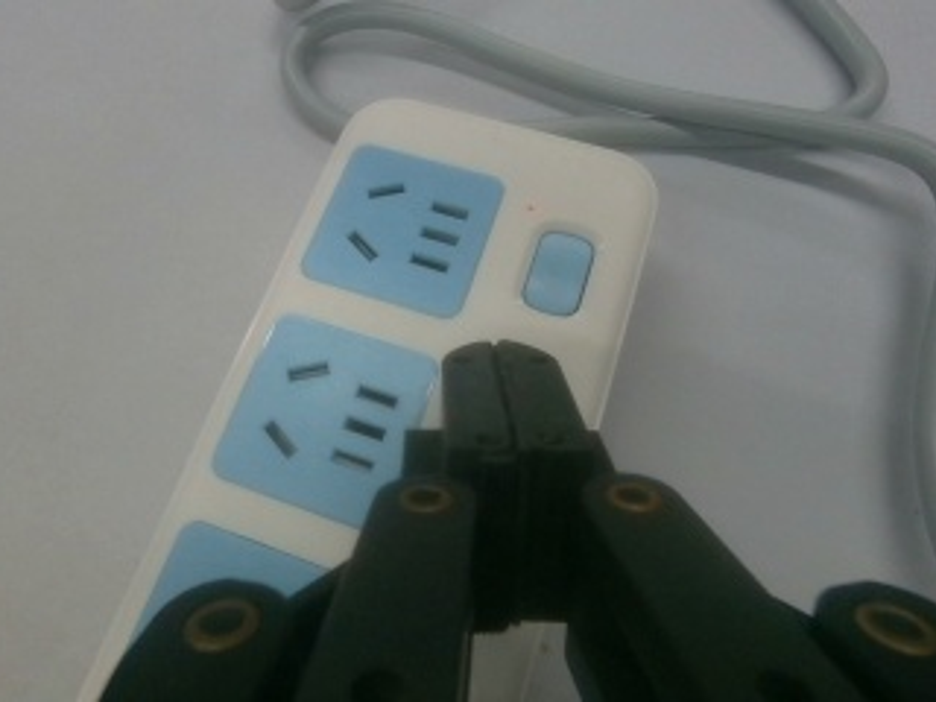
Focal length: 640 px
(1) Jaw opening for the blue switch? A rough figure will do.
Solution: 1 cm
(2) What's the distance to the strip from the camera position? A rough figure will do.
Solution: 12 cm
